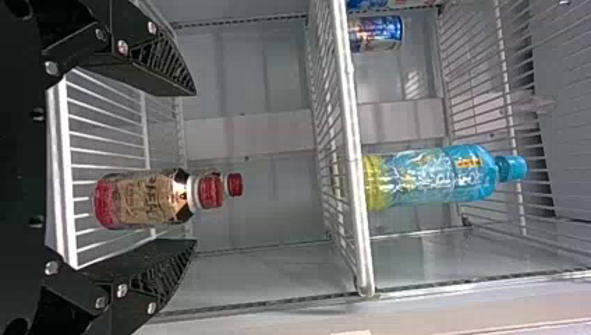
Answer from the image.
The point at (205, 90) has a depth from the camera of 25.5 inches.
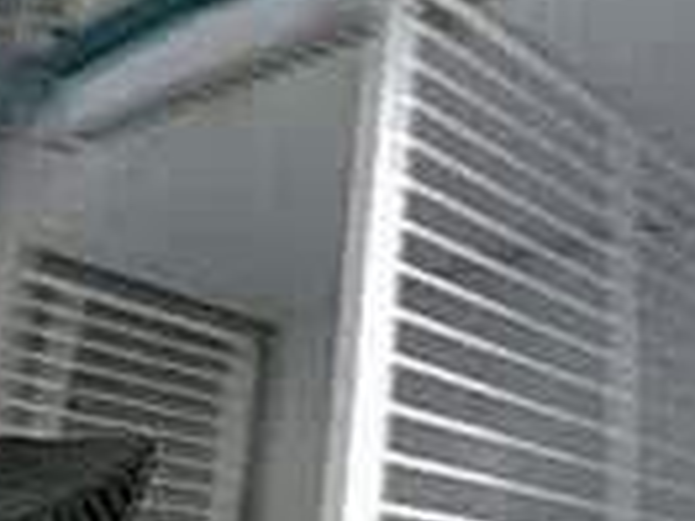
The point at (365, 192) has a depth from the camera of 16.4 inches.
